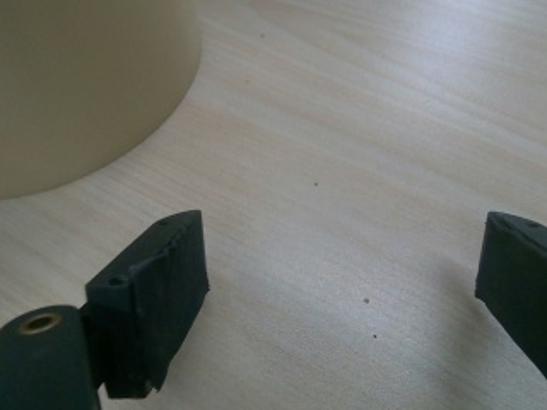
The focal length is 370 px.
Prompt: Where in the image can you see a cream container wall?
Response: [57, 94]

